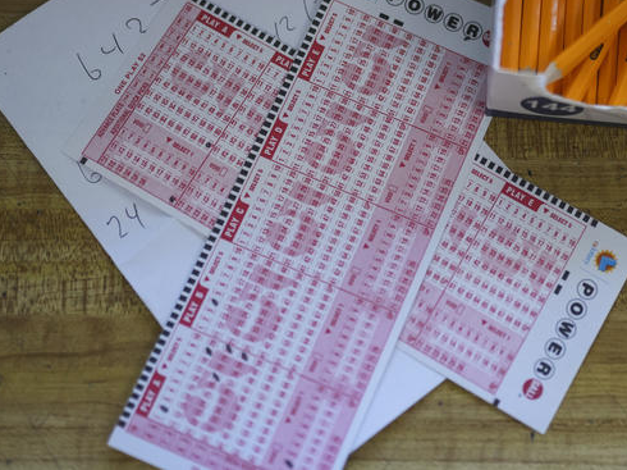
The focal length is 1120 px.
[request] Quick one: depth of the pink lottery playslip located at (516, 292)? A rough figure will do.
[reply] 47 cm.
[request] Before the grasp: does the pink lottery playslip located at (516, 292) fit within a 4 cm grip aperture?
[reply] No.
